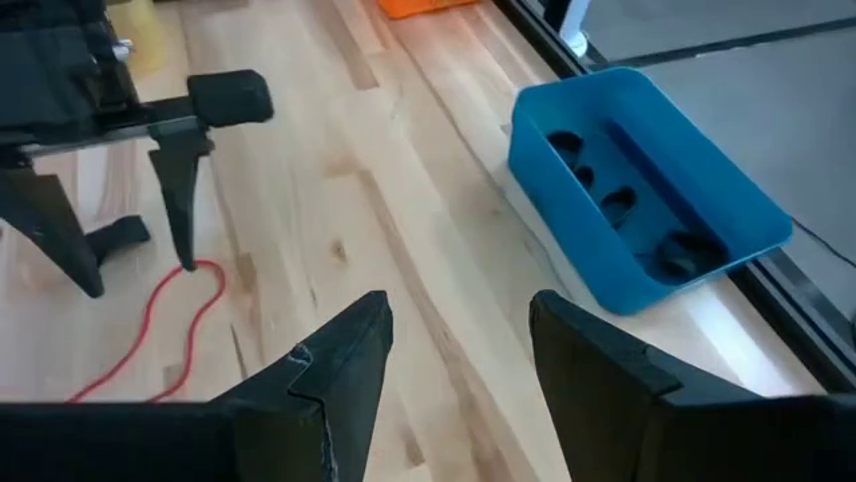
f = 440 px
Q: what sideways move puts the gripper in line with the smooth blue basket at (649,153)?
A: Right: 18.3 cm.
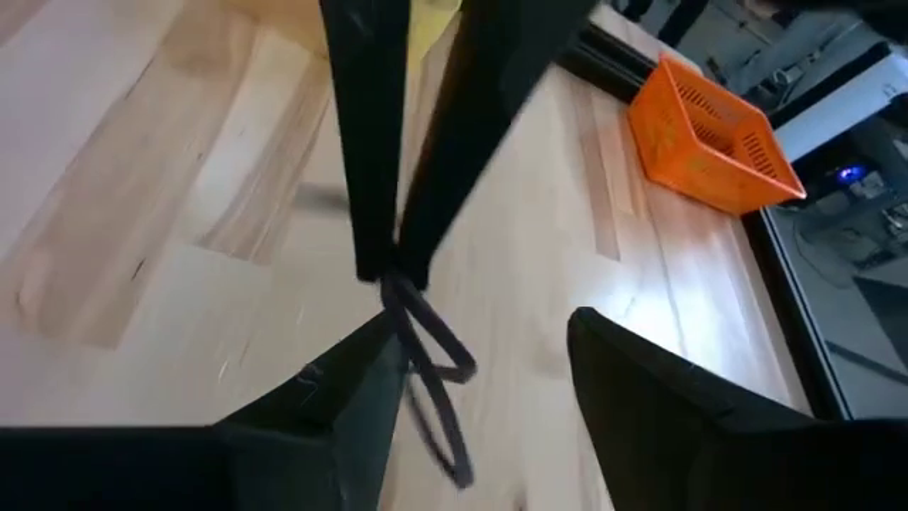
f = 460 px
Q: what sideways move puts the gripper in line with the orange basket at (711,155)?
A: Right: 19.5 cm.
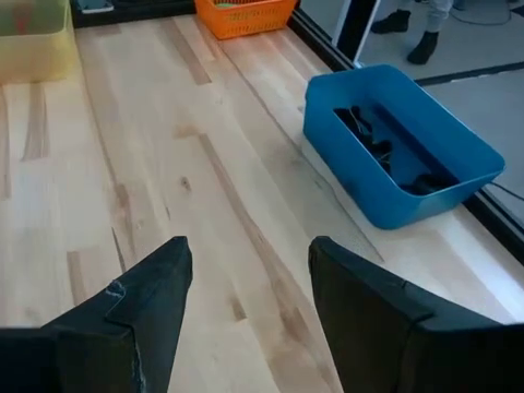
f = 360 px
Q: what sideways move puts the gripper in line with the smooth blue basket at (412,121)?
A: Right: 21.5 cm.
